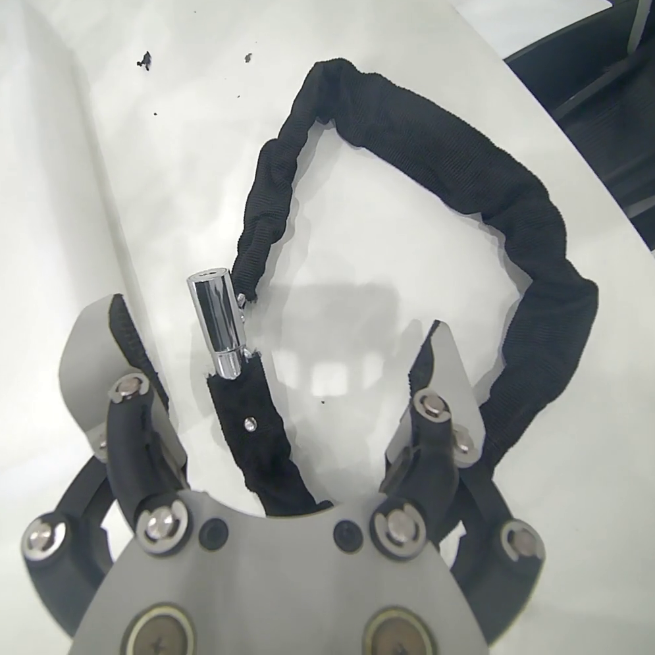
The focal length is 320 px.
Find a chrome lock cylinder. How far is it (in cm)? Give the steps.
Pixel: (217, 329)
Edge pixels: (208, 270), (240, 374)
Apparent span = sqrt((240 - 208)^2 + (374 - 270)^2) = 109 px
True span: about 4.8 cm
Depth = focal length * true span / apparent span = 320 * 4.8 / 109 = 14.1 cm
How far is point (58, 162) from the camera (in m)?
0.167
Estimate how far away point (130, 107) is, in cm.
20.8
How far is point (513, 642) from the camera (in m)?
0.128
